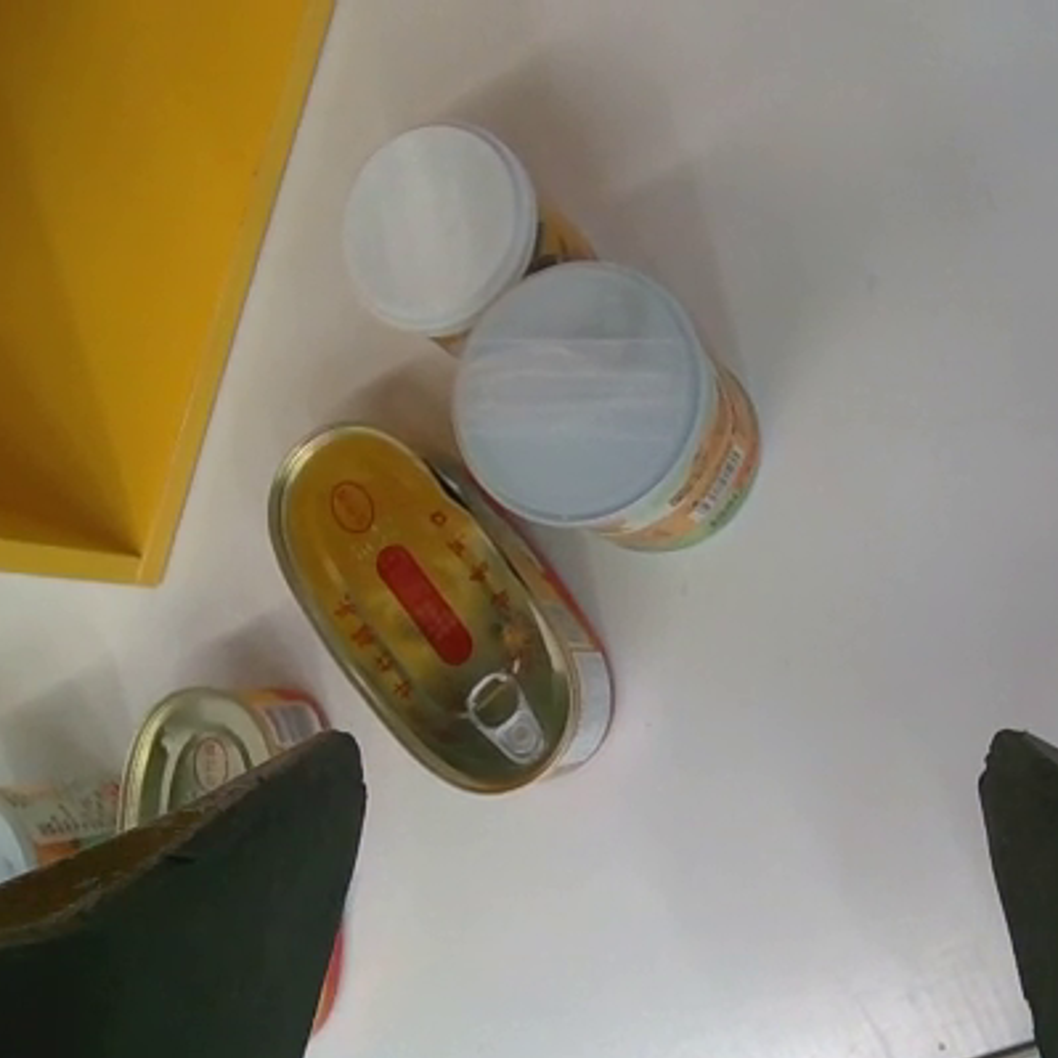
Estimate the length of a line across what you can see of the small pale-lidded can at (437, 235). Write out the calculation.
True size ≈ 6.3 cm
Opposite edges: (358, 290), (526, 174)
Size in the image = sqrt((526 - 358)^2 + (290 - 174)^2) = 204 px
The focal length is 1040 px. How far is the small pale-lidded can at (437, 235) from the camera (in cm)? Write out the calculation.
Depth = focal length * true size / size in the image = 1040 * 6.3 / 204 = 32.1 cm
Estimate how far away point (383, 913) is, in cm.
39.6
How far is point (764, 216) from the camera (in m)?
0.363
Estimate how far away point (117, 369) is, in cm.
42.4
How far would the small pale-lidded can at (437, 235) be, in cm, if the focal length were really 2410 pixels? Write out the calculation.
Depth = focal length * true size / size in the image = 2410 * 6.3 / 204 = 74.4 cm
